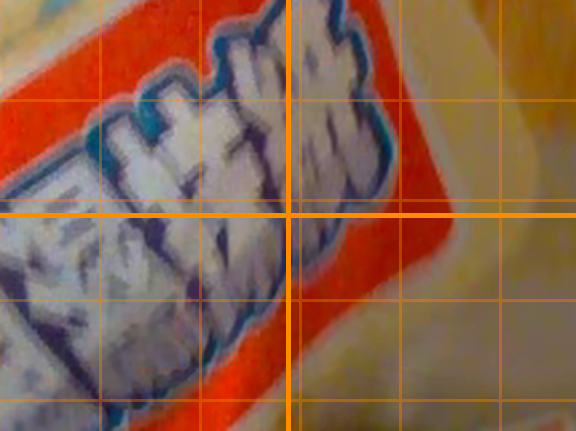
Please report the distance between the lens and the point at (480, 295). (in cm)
8.4
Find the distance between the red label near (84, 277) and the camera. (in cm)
8.9
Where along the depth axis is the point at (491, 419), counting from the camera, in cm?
8.5
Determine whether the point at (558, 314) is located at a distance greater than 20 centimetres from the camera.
nope
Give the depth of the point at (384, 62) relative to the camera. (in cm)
8.1
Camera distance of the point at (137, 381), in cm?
9.1
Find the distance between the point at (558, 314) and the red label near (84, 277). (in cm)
4.6
